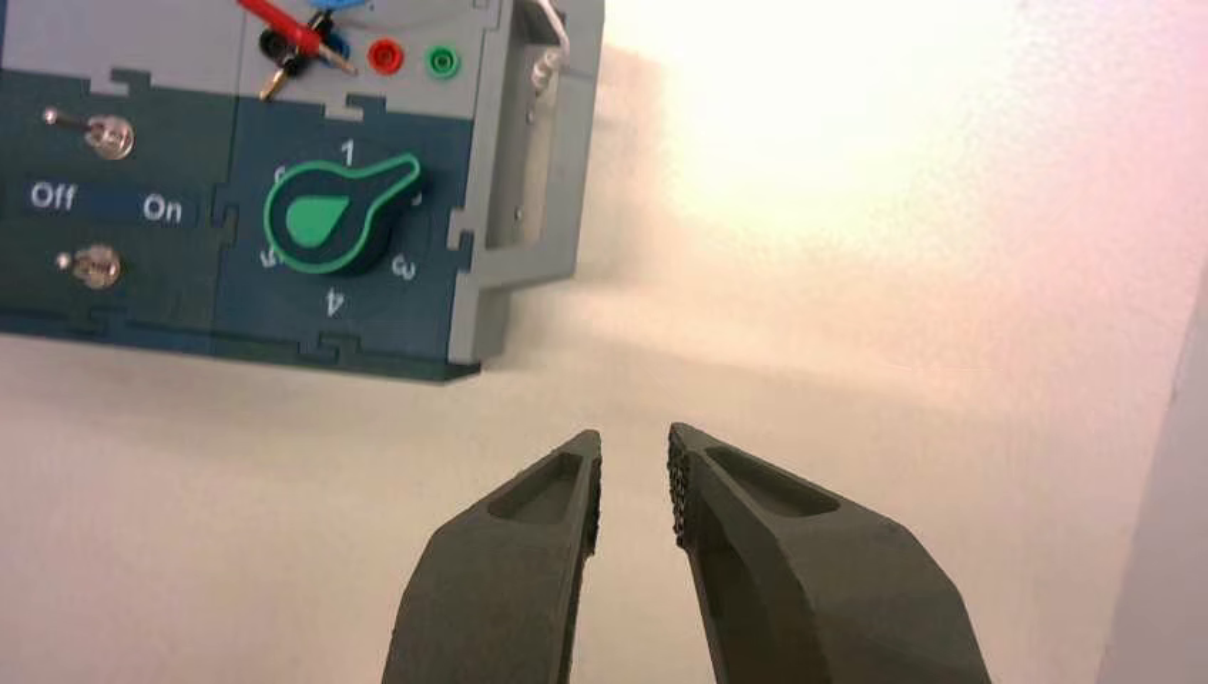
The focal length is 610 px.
In reality, the green pointer knob is 52 mm wide.
As far as I can tell, the green pointer knob is 231 mm from the camera.
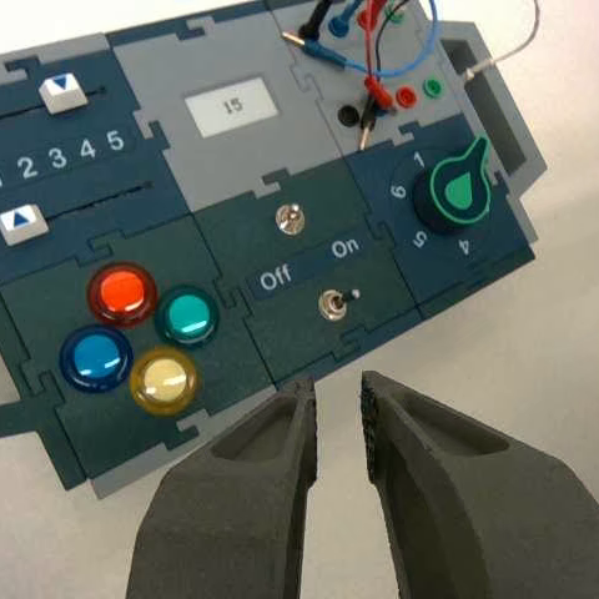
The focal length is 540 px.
As far as I can tell, the top switch at (64, 96) is 267 mm from the camera.
